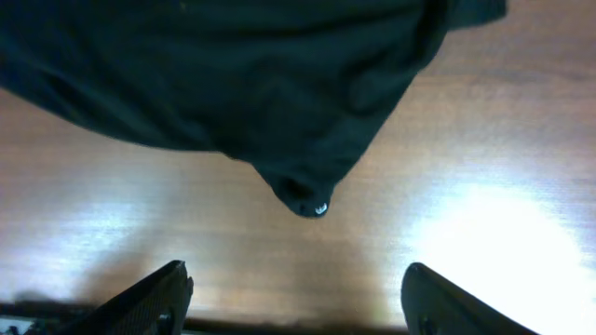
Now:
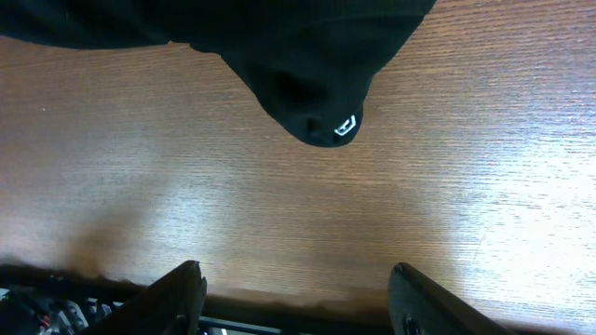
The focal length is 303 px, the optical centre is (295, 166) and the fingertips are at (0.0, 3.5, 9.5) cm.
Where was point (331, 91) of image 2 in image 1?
[315, 191]
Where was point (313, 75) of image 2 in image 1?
[303, 182]
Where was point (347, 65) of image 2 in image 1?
[321, 179]
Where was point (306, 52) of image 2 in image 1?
[300, 172]
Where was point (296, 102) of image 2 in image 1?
[296, 195]
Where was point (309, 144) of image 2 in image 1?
[298, 216]
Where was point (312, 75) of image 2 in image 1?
[302, 182]
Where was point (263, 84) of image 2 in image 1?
[276, 182]
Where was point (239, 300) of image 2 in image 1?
[238, 322]
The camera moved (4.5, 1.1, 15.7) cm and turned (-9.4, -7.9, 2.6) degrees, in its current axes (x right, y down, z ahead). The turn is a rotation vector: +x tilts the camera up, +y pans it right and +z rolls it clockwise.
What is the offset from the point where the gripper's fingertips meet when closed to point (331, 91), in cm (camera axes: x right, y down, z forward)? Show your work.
In image 1: (315, 191)
Lens distortion: small
Without the rotation = (315, 191) rotated by (9.4, 7.9, -2.6) degrees = (358, 139)
Disparity in y = 139 - 91 = 48 px
Pixels from centre = 139 - 166 = -27 px
Depth = (focal length * move down - pixels from centre * move ahead) / disparity = (303 * 1.1 - (-27) * 15.7) / 48 = (333.3 - (-423.9)) / 48 = 757.2 / 48 = 15.8 cm
Right of the camera = (x - centre x) * depth / focal length = (331 - 295) * 15.8 / 303 = 1.9 cm
Down from the camera = (y - centre y) * depth / focal length = (91 - 166) * 15.8 / 303 = -3.9 cm
Offset = (right, down, depth) - fingertips = (1.9, -3.9, 15.8) - (0.0, 3.5, 9.5) = (1.9, -7.4, 6.3) cm
Would the fingertips close on that exact spot? no
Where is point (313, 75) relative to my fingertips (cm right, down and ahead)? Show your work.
In image 1: (303, 182)
Lens distortion: small
Without the rotation = (303, 182) rotated by (9.4, 7.9, -2.6) degrees = (345, 131)
Disparity in y = 131 - 75 = 56 px
Pixels from centre = 131 - 166 = -35 px
Depth = (focal length * move down - pixels from centre * move ahead) / disparity = (303 * 1.1 - (-35) * 15.7) / 56 = (333.3 - (-549.5)) / 56 = 882.8 / 56 = 15.8 cm
Right of the camera = (x - centre x) * depth / focal length = (313 - 295) * 15.8 / 303 = 0.9 cm
Down from the camera = (y - centre y) * depth / focal length = (75 - 166) * 15.8 / 303 = -4.7 cm
Offset = (right, down, depth) - fingertips = (0.9, -4.7, 15.8) - (0.0, 3.5, 9.5) = (0.9, -8.2, 6.3) cm
Would the fingertips close on that exact spot? no
